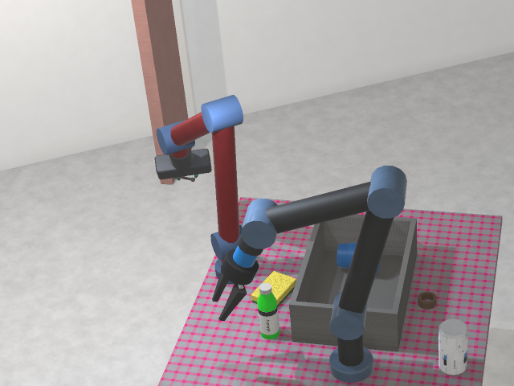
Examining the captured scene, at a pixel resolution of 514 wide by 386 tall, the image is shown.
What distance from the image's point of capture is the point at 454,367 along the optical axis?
8.749ft

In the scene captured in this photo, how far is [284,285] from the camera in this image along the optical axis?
9.727 ft

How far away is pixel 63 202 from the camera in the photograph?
4733mm

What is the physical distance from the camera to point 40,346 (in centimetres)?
401.4

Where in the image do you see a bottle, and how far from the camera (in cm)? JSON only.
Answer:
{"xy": [267, 312], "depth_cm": 279.0}

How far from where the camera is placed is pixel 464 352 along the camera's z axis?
2653 millimetres

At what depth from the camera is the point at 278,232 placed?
8.275 feet

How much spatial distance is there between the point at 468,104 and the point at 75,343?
6.933 feet

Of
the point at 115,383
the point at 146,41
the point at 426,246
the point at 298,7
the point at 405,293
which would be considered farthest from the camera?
the point at 298,7

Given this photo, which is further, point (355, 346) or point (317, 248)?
point (317, 248)

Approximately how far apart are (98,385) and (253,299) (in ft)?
3.542

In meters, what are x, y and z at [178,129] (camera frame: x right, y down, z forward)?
(-0.196, -0.159, 2.877)

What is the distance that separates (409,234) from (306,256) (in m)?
0.274

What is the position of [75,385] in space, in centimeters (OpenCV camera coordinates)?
(-60.3, 64.1, 383.6)

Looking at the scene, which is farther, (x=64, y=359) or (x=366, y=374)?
(x=64, y=359)

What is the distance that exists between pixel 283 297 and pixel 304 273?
129mm

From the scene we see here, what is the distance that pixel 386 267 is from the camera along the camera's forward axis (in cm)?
302.7

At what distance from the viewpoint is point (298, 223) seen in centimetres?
249.1
